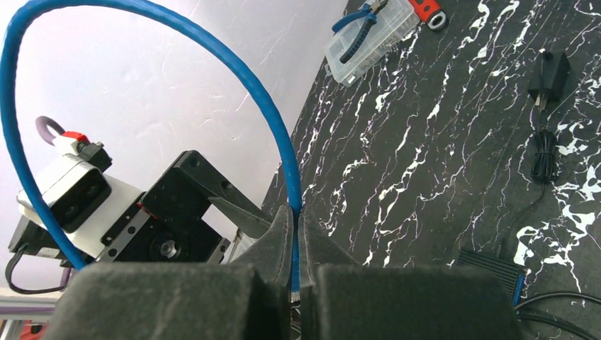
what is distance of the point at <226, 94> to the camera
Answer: 73.9cm
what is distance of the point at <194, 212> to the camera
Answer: 26.6cm
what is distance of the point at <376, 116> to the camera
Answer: 60.2cm
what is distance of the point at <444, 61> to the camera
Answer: 52.2cm
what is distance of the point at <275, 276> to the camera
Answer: 6.9cm
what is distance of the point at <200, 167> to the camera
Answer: 25.9cm
